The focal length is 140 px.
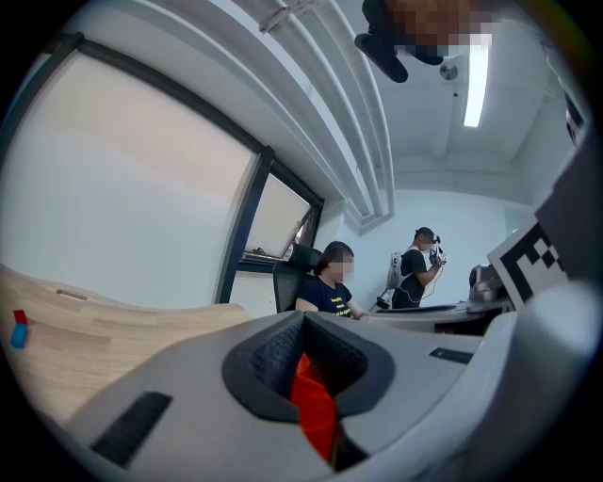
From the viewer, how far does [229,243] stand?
2.903ft

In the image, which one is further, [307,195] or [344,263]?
[307,195]

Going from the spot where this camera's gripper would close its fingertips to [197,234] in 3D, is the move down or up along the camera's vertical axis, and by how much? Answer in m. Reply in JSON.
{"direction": "up", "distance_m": 0.072}

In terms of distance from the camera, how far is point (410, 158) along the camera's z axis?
2163mm

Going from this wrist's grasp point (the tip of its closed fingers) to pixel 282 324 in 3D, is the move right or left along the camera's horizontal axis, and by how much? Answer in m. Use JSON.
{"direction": "left", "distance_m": 0.019}

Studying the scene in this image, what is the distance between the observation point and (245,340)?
0.06 m

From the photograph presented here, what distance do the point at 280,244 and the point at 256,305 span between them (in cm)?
71.1

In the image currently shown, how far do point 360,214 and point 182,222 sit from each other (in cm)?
234.1

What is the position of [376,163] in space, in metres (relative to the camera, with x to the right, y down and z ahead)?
(1.510, -1.476, 2.416)

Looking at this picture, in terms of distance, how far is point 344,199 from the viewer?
1534mm

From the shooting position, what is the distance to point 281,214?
4.682 feet

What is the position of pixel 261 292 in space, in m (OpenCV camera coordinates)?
(-0.323, 0.459, 1.131)

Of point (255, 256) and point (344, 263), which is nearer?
point (344, 263)

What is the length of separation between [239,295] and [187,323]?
63.2 centimetres

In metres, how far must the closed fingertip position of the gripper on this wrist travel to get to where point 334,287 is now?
0.79

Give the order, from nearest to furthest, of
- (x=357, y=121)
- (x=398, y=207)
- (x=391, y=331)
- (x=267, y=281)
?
(x=391, y=331), (x=357, y=121), (x=267, y=281), (x=398, y=207)

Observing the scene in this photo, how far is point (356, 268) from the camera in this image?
2.20 m

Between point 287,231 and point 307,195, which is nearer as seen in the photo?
point 307,195

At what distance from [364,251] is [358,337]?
2386mm

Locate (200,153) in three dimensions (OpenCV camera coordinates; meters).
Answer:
(-0.597, -0.506, 0.676)

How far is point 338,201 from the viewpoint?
5.199 feet

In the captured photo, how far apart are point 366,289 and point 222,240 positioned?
2097 mm

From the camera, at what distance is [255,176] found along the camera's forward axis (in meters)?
0.93

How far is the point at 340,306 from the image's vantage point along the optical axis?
0.78m

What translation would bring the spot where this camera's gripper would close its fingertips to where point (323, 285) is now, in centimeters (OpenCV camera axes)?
(12.8, 22.1, 67.3)

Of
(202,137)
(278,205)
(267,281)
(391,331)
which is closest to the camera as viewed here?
(391,331)

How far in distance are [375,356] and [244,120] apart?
1122 millimetres
